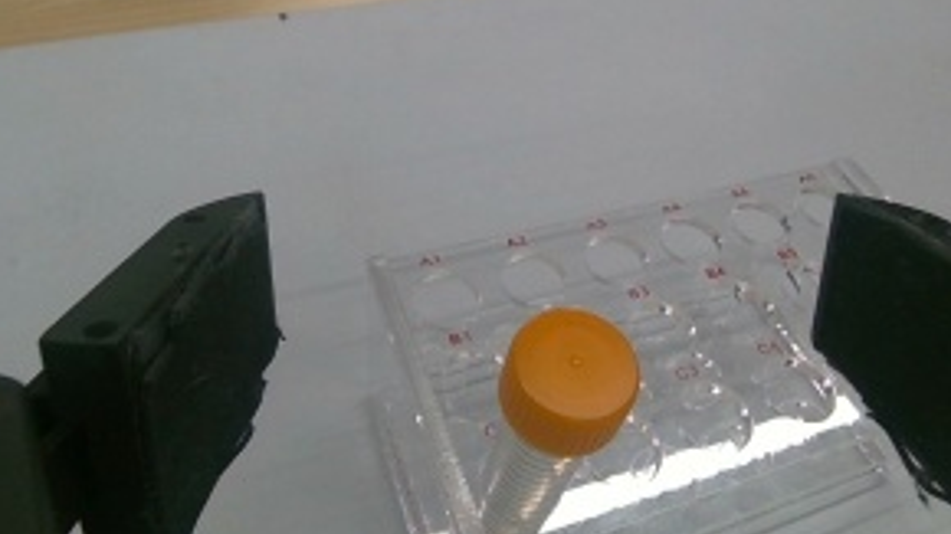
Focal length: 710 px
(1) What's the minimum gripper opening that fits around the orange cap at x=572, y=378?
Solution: For the orange cap at x=572, y=378, the width is 2.0 centimeters.
